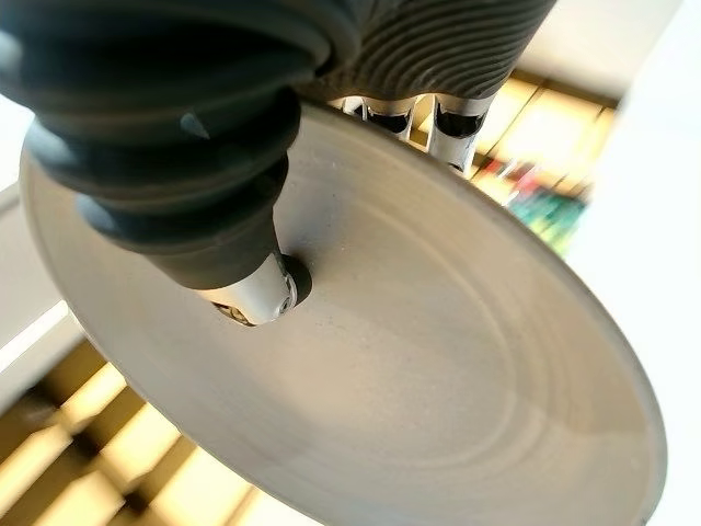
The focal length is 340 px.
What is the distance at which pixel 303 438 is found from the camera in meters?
0.206

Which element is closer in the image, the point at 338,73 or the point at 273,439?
the point at 338,73

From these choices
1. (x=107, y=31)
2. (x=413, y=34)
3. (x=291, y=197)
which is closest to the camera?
(x=107, y=31)

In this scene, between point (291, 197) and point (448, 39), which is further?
point (291, 197)

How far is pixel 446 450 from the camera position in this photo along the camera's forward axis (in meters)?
0.166

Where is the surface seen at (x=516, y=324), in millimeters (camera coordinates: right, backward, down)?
(54, -103, 13)

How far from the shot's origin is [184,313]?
0.596 feet

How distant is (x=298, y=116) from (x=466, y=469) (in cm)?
17.0

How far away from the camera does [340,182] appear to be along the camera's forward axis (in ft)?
0.315

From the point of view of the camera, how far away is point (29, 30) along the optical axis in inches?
1.52

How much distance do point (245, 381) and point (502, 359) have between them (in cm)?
13.9

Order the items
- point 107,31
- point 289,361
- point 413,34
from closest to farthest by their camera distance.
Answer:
1. point 107,31
2. point 413,34
3. point 289,361

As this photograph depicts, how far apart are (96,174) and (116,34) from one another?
0.067 ft

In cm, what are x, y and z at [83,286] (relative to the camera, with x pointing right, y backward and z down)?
(-12.1, -16.8, 0.3)

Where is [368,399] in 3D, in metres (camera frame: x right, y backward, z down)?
(0.017, -0.172, 0.060)

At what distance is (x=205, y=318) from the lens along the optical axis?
181 mm

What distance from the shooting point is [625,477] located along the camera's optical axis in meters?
0.113

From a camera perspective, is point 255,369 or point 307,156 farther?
point 255,369

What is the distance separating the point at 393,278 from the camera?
0.393 ft

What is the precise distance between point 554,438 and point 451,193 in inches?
4.25

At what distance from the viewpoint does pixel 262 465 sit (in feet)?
0.711

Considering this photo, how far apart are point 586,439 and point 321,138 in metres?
0.131

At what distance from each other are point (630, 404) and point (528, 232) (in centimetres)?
6.2
